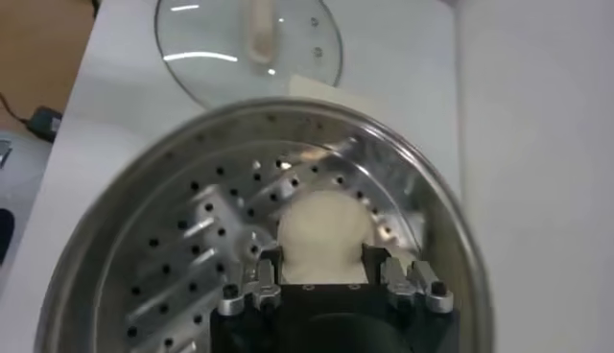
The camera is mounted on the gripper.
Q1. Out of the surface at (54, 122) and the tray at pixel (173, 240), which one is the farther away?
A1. the surface at (54, 122)

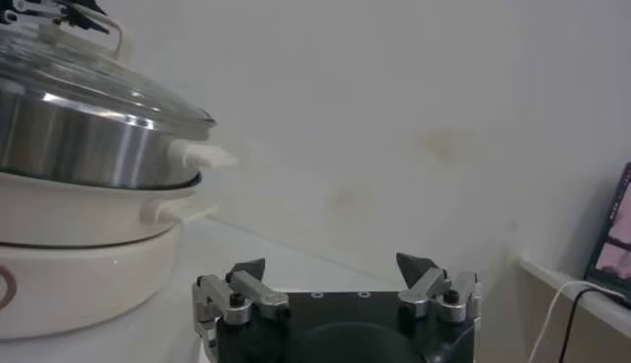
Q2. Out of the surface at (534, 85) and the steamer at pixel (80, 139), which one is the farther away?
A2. the surface at (534, 85)

